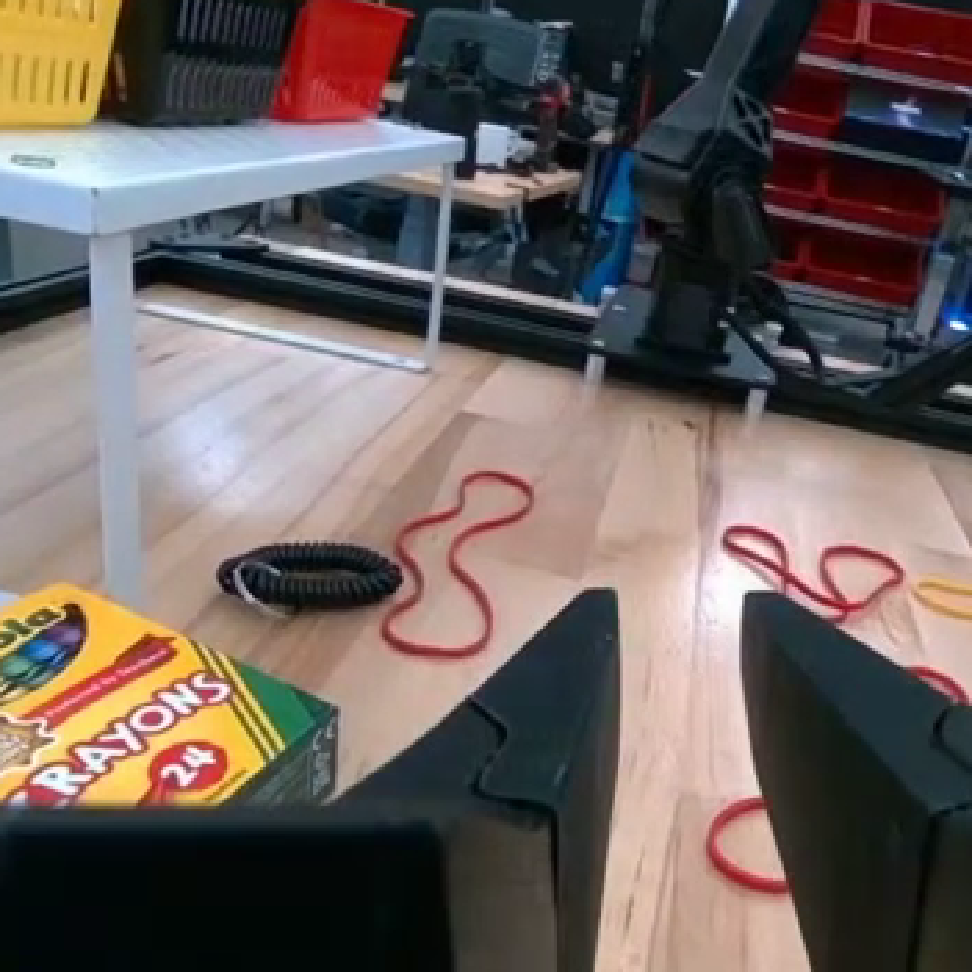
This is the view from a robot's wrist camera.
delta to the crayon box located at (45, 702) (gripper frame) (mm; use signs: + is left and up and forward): [140, -64, 80]
